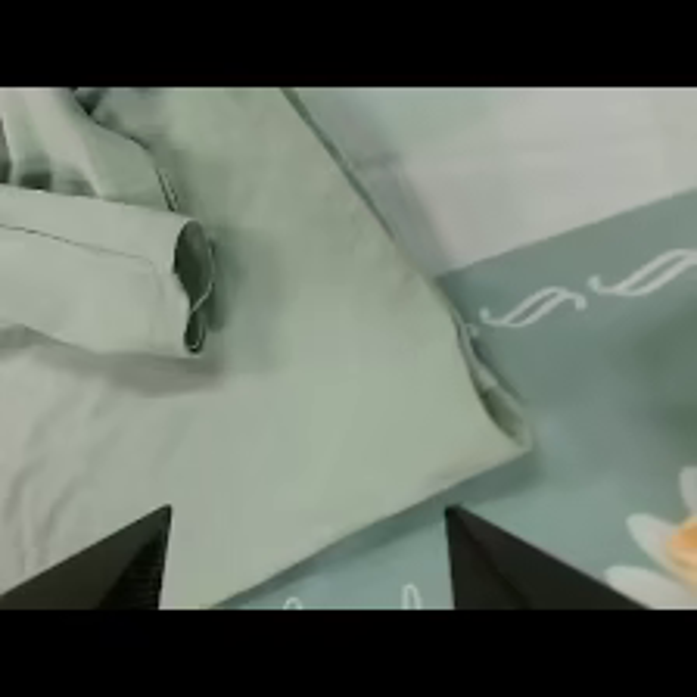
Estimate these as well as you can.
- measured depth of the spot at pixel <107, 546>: 6.4 inches
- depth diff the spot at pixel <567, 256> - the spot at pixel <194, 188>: -3.4 inches
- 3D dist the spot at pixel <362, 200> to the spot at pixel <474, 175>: 1.7 inches
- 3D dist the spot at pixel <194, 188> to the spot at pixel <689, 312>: 7.8 inches
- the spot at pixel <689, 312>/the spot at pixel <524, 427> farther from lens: The spot at pixel <524, 427>
